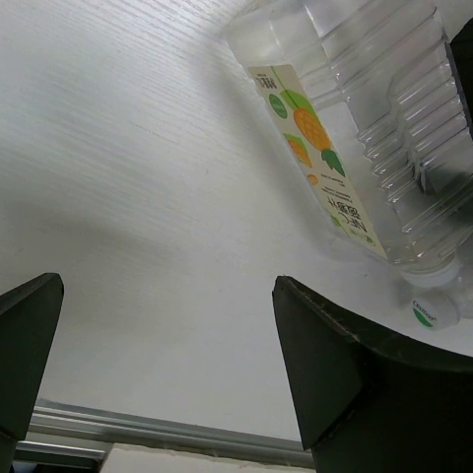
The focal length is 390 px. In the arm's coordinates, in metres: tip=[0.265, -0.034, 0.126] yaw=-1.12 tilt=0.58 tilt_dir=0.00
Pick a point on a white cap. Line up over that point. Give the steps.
White cap: at (436, 310)
Where the gripper would land: (124, 203)
Gap right in the picture ≈ 0.243 m
Gap up in the picture ≈ -0.097 m
Picture right, in the arm's axes = (cos(yaw), sin(yaw)) = (cos(-1.12), sin(-1.12)) = (0.436, -0.900)
Picture up, in the arm's axes = (-sin(yaw), cos(yaw)) = (0.900, 0.436)
Move = gap right × picture right + gap up × picture up = 0.243 × (0.436, -0.900) + (-0.097) × (0.900, 0.436) = (0.019, -0.261) m
New position = tip + move = (0.265, -0.034) + (0.019, -0.261) = (0.284, -0.295) m
Length of the move = √(0.019² + (-0.261)²) = 0.262 m
Lined up before moving (within 0.02 m)? 0.262 ≥ 0.02, so no
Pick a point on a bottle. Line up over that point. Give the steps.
Bottle: at (357, 83)
Where the gripper would land: (124, 203)
Gap right in the picture ≈ 0.105 m
Gap up in the picture ≈ 0.074 m
Picture right, in the arm's axes = (cos(yaw), sin(yaw)) = (cos(-1.12), sin(-1.12)) = (0.436, -0.900)
Picture up, in the arm's axes = (-sin(yaw), cos(yaw)) = (0.900, 0.436)
Move = gap right × picture right + gap up × picture up = 0.105 × (0.436, -0.900) + 0.074 × (0.900, 0.436) = (0.112, -0.062) m
New position = tip + move = (0.265, -0.034) + (0.112, -0.062) = (0.377, -0.096) m
Length of the move = √(0.112² + (-0.062)²) = 0.128 m
Lined up before moving (within 0.02 m)? 0.128 ≥ 0.02, so no
